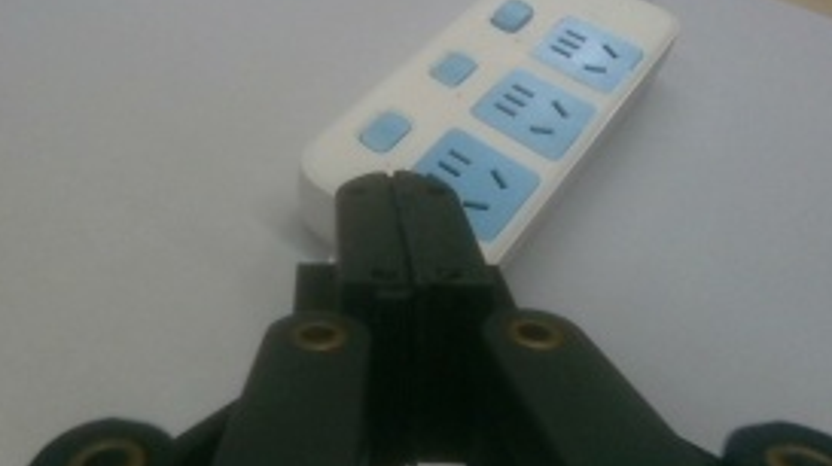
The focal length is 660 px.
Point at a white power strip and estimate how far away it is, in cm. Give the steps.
Location: (486, 117)
Opposite edges: (413, 59), (566, 181)
Span in pixels = √((566 − 413)² + (181 − 59)²) = 196 px
Physical span ≈ 7.1 cm
Depth = focal length × physical span ÷ span in pixels = 660 × 7.1 ÷ 196 = 23.9 cm
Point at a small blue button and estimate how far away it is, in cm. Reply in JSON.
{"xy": [388, 129], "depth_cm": 21.8}
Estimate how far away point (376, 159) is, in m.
0.21
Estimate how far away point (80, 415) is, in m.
0.18
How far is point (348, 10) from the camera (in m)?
0.31
